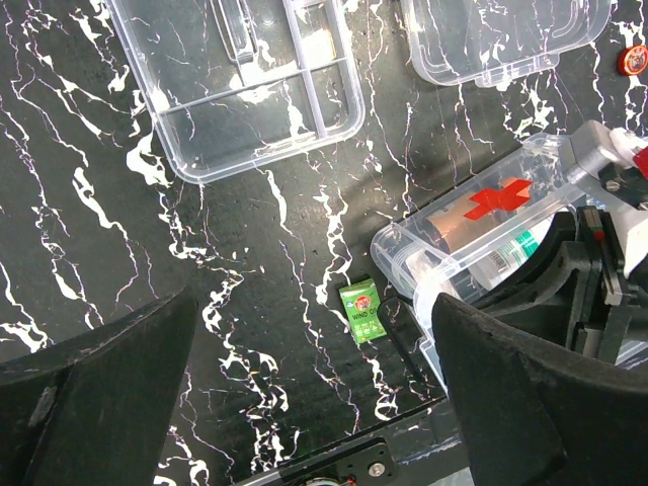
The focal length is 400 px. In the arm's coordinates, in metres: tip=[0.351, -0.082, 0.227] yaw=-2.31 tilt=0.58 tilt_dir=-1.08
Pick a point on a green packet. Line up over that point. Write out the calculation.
Green packet: at (360, 299)
Spot straight below the gripper: (263, 190)
Offset right in the image ≈ 0.085 m
Offset up in the image ≈ -0.101 m
Image right, in the arm's axes = (cos(yaw), sin(yaw)) = (cos(-2.31), sin(-2.31)) = (-0.674, -0.739)
Image up, in the arm's axes = (-sin(yaw), cos(yaw)) = (0.739, -0.674)
Move = offset right · image right + offset up · image up = 0.085 · (-0.674, -0.739) + (-0.101) · (0.739, -0.674) = (-0.132, 0.005) m
Target = tip + move = (0.351, -0.082) + (-0.132, 0.005) = (0.219, -0.077) m
Distance to move = √((-0.132)² + 0.005²) = 0.132 m
Already lined up (within 0.02 m)? 0.132 ≥ 0.02, so no
